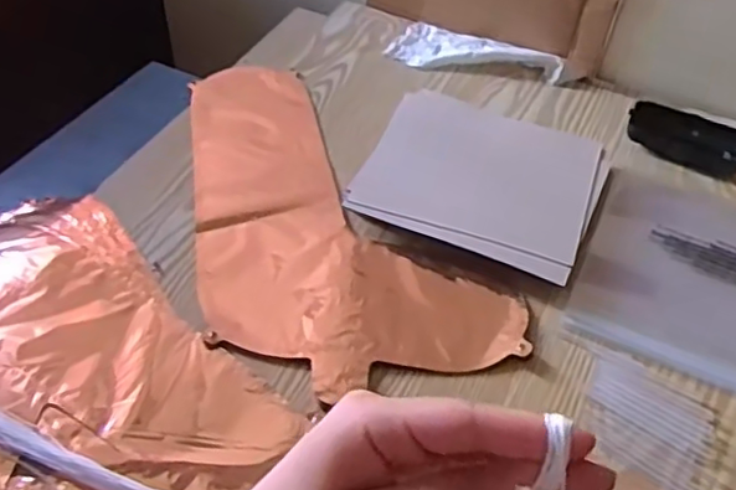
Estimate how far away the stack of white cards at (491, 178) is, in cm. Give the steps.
Edge pixels: (379, 141), (591, 218)
Real span ≈ 20.3 cm
Apparent span = √((591 − 379)² + (218 − 141)²) = 226 px
Focal length ≈ 750 px
Distance = focal length × real span / apparent span = 750 × 20.3 / 226 = 67.4 cm
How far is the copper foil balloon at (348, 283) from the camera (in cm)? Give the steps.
Edge pixels: (198, 82), (485, 369)
Real span ≈ 36.1 cm
Apparent span = √((485 − 198)² + (369 − 82)²) = 406 px
Distance = focal length × real span / apparent span = 750 × 36.1 / 406 = 66.7 cm
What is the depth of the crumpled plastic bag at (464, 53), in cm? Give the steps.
Edge pixels: (390, 42), (564, 63)
Real span ≈ 19.1 cm
Apparent span = √((564 − 390)² + (63 − 42)²) = 175 px
Distance = focal length × real span / apparent span = 750 × 19.1 / 175 = 81.9 cm
